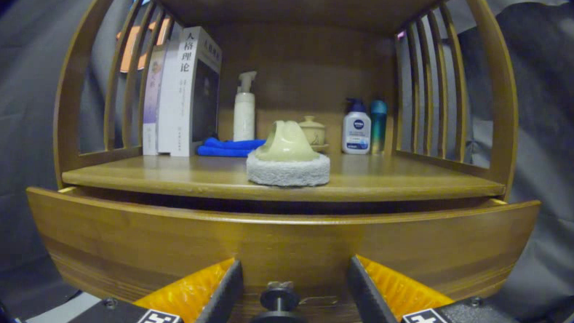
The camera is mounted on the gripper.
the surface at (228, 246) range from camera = 13.4 cm
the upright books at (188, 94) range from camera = 35.5 cm
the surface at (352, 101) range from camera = 50.3 cm
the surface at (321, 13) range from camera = 42.7 cm
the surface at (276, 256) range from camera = 13.5 cm
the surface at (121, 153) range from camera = 31.5 cm
